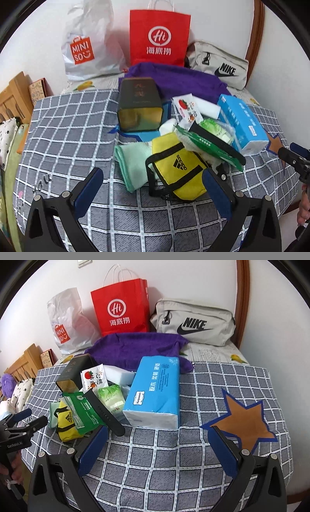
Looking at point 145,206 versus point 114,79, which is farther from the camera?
point 114,79

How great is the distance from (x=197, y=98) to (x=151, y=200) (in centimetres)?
21.6

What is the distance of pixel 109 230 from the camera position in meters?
0.116

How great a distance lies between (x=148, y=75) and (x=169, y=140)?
314 mm

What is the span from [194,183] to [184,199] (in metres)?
0.027

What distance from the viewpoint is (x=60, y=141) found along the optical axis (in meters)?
0.200

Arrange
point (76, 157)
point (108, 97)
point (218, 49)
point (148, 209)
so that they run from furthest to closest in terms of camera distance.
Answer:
1. point (218, 49)
2. point (108, 97)
3. point (76, 157)
4. point (148, 209)

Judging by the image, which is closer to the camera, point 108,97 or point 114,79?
point 108,97

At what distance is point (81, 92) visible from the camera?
285 millimetres

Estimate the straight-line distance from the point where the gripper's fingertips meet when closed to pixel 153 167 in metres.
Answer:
0.032

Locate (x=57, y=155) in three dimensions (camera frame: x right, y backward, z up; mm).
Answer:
(-191, -178, -42)

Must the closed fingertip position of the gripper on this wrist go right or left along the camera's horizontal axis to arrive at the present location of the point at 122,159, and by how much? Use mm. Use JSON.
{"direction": "left", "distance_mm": 42}

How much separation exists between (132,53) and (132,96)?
32.1 cm

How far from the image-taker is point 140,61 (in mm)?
421

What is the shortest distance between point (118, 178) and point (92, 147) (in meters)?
0.084

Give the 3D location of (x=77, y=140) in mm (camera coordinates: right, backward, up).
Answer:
(-155, -208, -12)

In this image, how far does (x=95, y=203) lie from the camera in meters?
0.139

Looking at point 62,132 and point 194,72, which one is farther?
point 194,72

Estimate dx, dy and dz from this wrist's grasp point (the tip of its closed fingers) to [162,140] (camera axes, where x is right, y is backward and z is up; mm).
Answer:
(14, -45, 25)

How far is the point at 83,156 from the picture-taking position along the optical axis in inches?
7.34

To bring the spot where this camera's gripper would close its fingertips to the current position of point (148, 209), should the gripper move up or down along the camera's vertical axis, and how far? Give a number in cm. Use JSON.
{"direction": "down", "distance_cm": 7.0}

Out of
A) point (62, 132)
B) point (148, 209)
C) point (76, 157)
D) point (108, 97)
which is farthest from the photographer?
point (108, 97)

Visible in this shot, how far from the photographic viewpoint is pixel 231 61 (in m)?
0.382

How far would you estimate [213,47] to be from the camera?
36.6 centimetres

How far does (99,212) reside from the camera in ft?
0.429

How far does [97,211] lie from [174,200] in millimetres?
113

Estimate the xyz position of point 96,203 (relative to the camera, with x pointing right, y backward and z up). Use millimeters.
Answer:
(-83, -139, -100)
